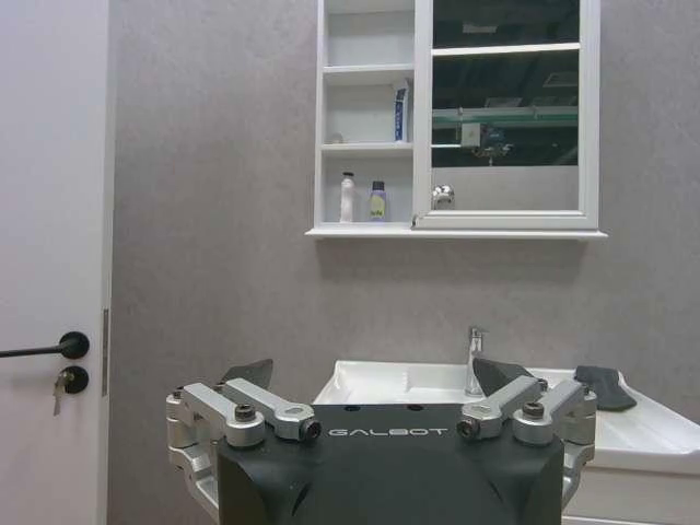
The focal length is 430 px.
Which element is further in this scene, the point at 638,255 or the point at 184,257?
the point at 184,257

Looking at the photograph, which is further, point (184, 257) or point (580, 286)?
point (184, 257)

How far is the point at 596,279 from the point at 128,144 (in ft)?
1.45

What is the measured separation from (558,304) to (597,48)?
0.652 ft

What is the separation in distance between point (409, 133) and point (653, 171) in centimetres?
20.2

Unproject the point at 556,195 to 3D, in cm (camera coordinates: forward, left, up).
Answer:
(34.2, -16.4, 5.7)

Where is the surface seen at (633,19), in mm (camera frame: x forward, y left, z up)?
(348, -230, 202)

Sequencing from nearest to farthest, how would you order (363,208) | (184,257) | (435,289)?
(363,208)
(435,289)
(184,257)

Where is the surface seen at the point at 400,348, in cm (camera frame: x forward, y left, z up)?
(37.7, -4.3, -7.1)

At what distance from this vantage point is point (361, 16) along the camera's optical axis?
0.36m

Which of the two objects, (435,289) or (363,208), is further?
(435,289)

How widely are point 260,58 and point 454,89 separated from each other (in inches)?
7.00

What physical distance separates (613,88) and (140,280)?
454mm

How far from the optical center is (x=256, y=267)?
1.303 ft

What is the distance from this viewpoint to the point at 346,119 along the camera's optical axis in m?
0.39

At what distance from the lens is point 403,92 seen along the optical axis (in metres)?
0.36

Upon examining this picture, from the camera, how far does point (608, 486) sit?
0.911ft

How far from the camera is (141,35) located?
16.08 inches

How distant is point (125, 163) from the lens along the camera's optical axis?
412 mm

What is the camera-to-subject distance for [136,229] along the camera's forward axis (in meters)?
0.42

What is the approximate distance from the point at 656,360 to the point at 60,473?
1.674 ft

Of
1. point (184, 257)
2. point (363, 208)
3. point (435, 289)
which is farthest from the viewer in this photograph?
point (184, 257)

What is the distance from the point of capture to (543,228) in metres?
0.34
